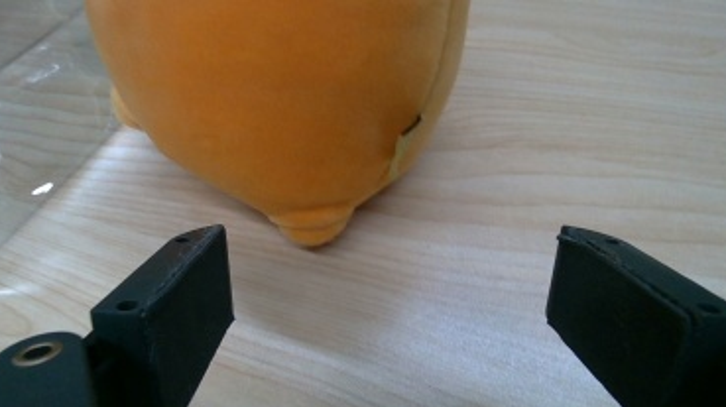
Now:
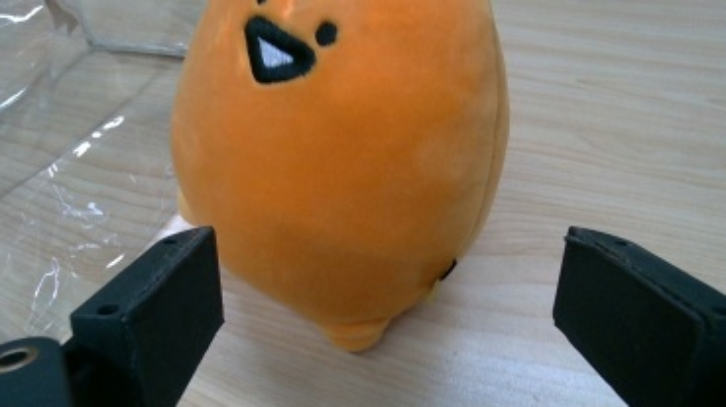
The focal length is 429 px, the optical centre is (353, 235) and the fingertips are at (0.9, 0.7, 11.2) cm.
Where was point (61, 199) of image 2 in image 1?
out of view
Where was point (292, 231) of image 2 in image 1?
[223, 73]
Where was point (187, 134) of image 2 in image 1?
out of view
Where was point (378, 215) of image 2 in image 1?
[322, 42]
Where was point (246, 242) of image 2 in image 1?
[181, 101]
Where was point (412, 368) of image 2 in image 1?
[381, 263]
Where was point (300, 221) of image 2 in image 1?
[230, 58]
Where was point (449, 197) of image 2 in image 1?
[406, 15]
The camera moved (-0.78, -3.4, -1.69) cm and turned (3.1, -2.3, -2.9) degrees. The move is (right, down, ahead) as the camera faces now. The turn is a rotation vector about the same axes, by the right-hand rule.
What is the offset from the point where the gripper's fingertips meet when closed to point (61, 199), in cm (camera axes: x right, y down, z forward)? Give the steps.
Match in image 1: out of view, so can't triangulate
Depth by eye: about 24.5 cm
Right of the camera = (x - centre x) * depth / focal length = (61 - 353) * 24.5 / 429 = -16.7 cm
Down from the camera = (y - centre y) * depth / focal length = (199 - 235) * 24.5 / 429 = -2.1 cm
From the fingertips = (right, down, depth) - fingertips = (-16.7, -2.1, 24.5) - (0.9, 0.7, 11.2) = (-17.6, -2.8, 13.3) cm
Between the fingers? no
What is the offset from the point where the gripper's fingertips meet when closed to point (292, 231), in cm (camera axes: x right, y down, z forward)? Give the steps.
Match in image 1: (223, 73)
Lens distortion: small
With the camera's turn undone = (223, 73) rotated by (-3.1, 2.3, 2.9) degrees = (251, 95)
Shift in y = 95 - 231 = -136 px
Pixels from centre = 95 - 235 = -140 px
Depth = (focal length * move down - pixels from centre * move ahead) / shift = (429 * (-3.4) - (-140) * (-1.69)) / (-136) = (-1458.6 - 236.6) / (-136) = -1695.2 / (-136) = 12.5 cm
Right of the camera = (x - centre x) * depth / focal length = (292 - 353) * 12.5 / 429 = -1.8 cm
Down from the camera = (y - centre y) * depth / focal length = (231 - 235) * 12.5 / 429 = -0.1 cm
From the fingertips = (right, down, depth) - fingertips = (-1.8, -0.1, 12.5) - (0.9, 0.7, 11.2) = (-2.7, -0.8, 1.3) cm
Between the fingers? maybe
